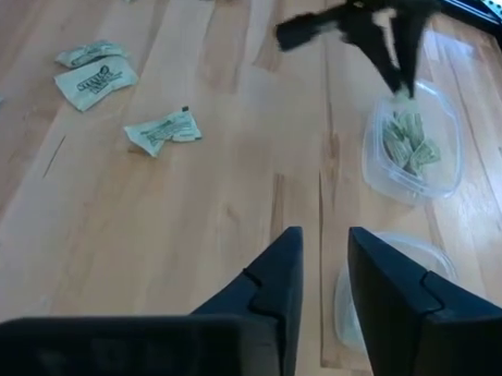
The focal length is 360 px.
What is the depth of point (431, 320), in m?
0.056
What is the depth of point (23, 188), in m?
0.234
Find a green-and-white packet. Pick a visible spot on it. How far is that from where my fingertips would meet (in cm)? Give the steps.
Where the fingertips would meet: pixel (333, 245), depth ≈ 10.9 cm
Green-and-white packet: pixel (87, 83), depth ≈ 28.6 cm
Forward = object depth - fingertip depth = 28.6 - 10.9 = 17.7 cm
Right of the fingertips ≈ -18.2 cm
Down from the fingertips ≈ -10.1 cm
Distance = √(forward² + right² + down²) = √(17.7² + (-18.2)² + (-10.1)²) = 27.3 cm
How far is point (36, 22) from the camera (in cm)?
30.0
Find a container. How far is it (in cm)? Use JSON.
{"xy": [408, 188], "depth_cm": 36.7}
